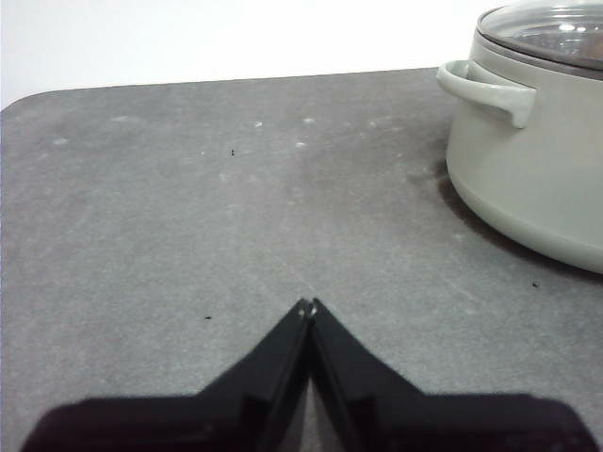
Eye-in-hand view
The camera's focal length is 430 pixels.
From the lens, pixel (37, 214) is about 37.7 cm away.
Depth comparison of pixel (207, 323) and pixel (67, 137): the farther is pixel (67, 137).
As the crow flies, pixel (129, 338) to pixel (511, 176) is 26.3 cm.
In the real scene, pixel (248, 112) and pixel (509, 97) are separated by 38.4 cm, point to point.
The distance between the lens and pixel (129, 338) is 26.1 cm.
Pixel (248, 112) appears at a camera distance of 57.3 cm.
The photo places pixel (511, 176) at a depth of 28.3 cm.
